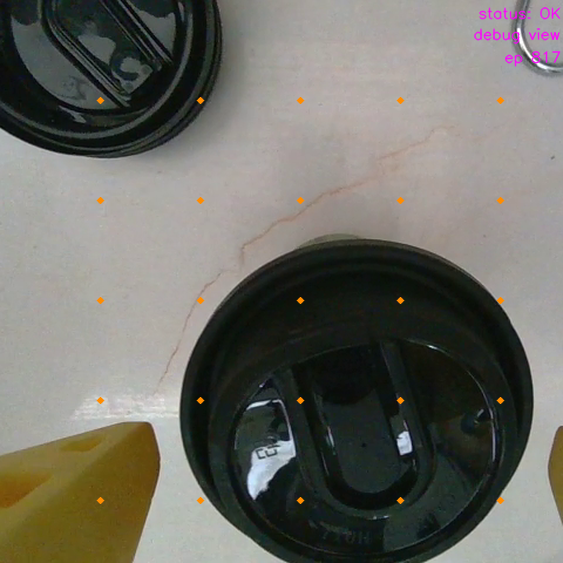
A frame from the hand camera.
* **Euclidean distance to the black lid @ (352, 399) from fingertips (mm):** 9
